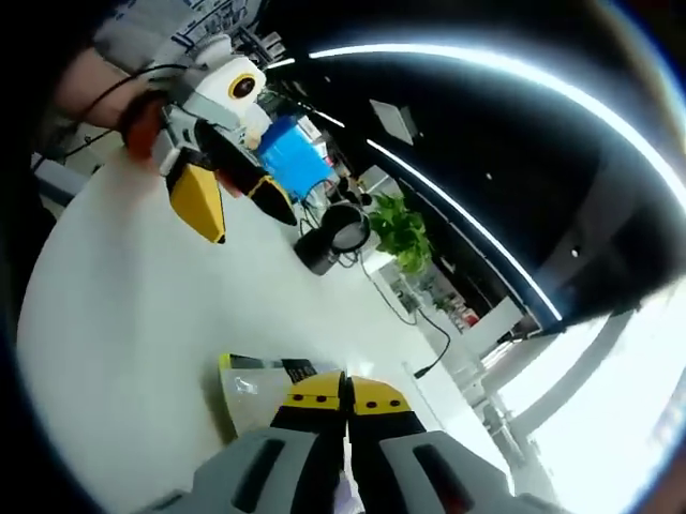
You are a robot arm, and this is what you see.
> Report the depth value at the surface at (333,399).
0.080 meters
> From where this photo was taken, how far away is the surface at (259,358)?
0.163 meters
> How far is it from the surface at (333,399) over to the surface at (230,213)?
0.286 meters
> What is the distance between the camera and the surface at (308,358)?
0.219 meters
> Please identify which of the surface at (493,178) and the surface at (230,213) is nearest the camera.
the surface at (230,213)
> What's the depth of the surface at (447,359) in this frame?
0.978 meters
